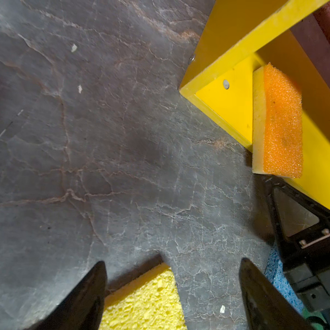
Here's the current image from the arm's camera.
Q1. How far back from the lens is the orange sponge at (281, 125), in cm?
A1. It's about 21.4 cm away.

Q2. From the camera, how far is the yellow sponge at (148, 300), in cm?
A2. Estimated at 13.8 cm.

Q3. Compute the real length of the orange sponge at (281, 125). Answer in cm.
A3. About 11.8 cm.

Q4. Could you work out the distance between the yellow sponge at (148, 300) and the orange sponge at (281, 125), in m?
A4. It's about 0.212 m.

